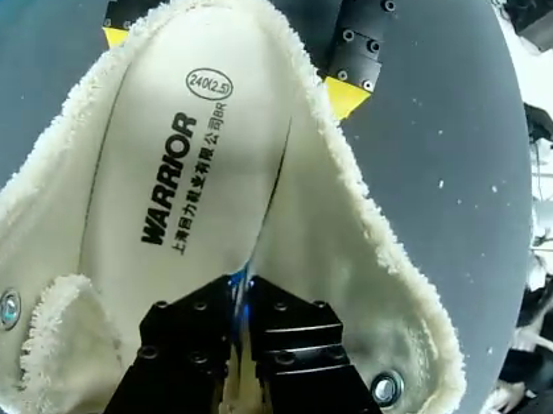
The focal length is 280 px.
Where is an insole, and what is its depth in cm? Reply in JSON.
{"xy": [193, 149], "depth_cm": 10.4}
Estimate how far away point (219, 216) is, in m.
0.11
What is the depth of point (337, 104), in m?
0.10
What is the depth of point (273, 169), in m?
0.10
